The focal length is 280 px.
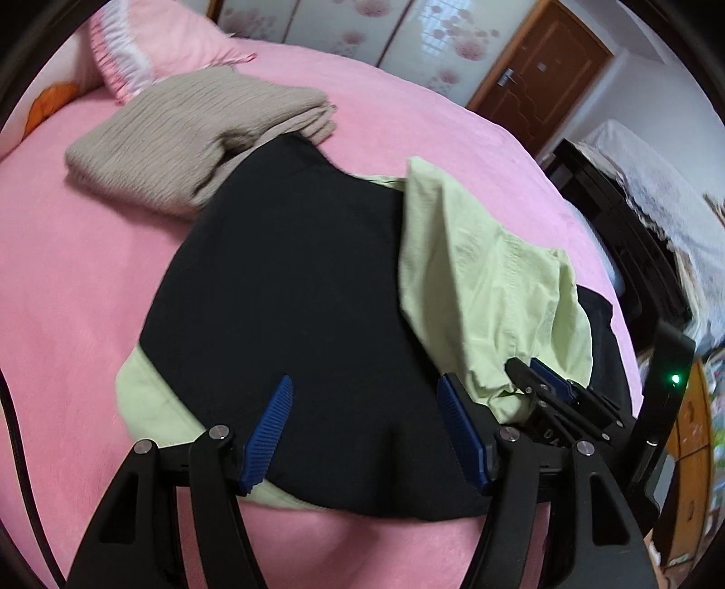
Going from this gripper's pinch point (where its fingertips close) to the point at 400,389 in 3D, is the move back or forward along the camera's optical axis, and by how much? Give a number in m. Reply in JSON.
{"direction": "forward", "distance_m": 0.040}

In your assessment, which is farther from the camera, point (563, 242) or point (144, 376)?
point (563, 242)

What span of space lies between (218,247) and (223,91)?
25.3 centimetres

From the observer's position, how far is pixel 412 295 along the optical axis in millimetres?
203

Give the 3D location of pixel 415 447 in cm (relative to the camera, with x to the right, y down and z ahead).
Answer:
(3.3, 8.6, 15.3)

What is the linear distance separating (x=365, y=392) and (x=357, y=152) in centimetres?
33.2

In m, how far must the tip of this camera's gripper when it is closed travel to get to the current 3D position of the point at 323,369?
0.03

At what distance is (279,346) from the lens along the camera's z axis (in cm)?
15.1

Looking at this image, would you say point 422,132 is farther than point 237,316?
Yes

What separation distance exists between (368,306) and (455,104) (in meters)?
1.29

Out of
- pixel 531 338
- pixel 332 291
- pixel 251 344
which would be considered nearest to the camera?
pixel 251 344

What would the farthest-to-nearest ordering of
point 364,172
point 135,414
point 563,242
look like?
1. point 563,242
2. point 364,172
3. point 135,414

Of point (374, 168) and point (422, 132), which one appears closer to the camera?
point (374, 168)

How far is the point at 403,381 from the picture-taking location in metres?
0.17

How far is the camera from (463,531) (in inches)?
5.29

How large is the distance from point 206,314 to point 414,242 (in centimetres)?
16.0

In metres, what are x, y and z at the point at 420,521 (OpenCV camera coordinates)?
(0.036, 0.133, 0.133)

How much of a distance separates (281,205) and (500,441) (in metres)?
0.20

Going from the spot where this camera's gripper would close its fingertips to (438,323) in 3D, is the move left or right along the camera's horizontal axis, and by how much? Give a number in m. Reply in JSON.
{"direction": "right", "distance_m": 0.053}

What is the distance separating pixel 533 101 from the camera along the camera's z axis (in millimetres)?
1723

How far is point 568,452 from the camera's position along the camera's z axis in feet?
0.20

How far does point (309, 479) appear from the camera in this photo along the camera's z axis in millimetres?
123

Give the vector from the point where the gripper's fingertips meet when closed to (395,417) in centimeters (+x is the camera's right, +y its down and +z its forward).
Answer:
(2.1, 3.3, 2.9)

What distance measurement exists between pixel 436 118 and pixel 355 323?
2.478 ft

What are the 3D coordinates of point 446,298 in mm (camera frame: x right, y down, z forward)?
(58, -6, 185)

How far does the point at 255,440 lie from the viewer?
0.235 ft

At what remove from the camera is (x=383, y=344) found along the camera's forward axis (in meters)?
0.18
